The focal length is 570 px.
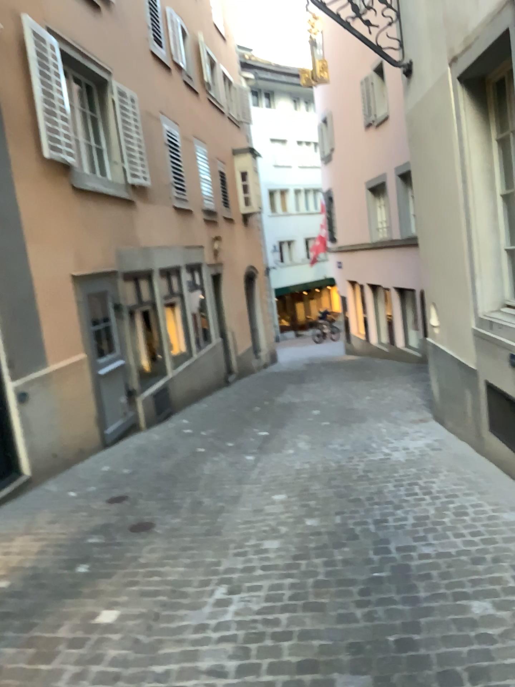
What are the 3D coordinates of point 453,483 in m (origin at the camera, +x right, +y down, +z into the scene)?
(1.37, 1.02, 3.98)

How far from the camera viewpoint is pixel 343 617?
2436 mm

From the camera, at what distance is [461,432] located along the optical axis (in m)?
4.94

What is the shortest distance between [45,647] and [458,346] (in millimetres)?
3642

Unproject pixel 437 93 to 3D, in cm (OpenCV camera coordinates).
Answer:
(140, -187, 442)

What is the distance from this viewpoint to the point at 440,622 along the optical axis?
2.31 metres

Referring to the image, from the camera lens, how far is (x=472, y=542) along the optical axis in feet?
9.88

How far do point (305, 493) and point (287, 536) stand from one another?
0.82 metres

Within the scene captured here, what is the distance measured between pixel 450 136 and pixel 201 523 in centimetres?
332

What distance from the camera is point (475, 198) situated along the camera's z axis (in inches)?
166

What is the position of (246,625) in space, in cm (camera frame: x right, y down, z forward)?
(-4, 125, 248)

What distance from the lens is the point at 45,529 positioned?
401 cm

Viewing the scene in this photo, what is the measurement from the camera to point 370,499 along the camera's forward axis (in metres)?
3.91

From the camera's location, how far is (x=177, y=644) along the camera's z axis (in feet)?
7.90

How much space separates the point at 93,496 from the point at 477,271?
351 centimetres

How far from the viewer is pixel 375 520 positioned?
350cm

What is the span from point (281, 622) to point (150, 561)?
1.13 meters
